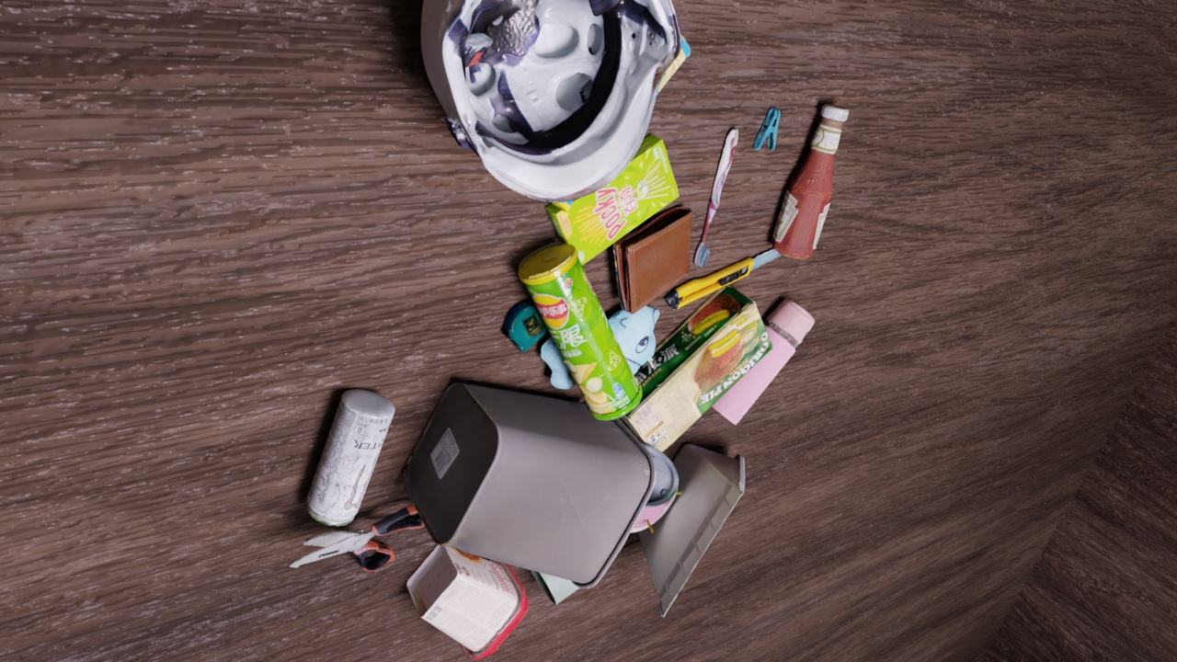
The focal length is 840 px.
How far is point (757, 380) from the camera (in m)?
1.242
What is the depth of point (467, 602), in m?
1.060
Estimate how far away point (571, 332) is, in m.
0.950
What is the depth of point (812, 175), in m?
1.108
